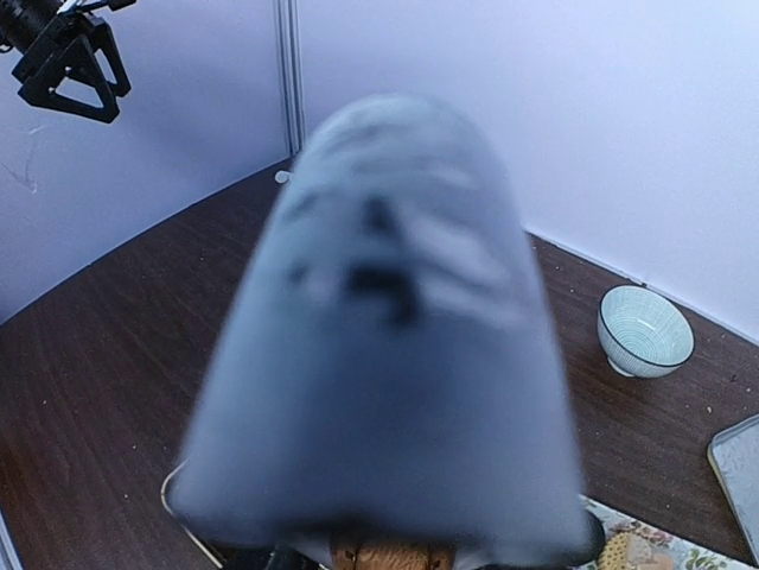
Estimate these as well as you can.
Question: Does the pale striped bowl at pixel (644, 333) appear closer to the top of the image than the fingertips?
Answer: Yep.

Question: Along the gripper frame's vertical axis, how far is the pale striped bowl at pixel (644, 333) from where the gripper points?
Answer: Go 11.4 cm down.

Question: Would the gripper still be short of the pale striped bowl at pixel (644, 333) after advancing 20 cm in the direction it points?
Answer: Yep.

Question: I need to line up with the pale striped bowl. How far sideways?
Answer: Just about 28.1 cm to the right.

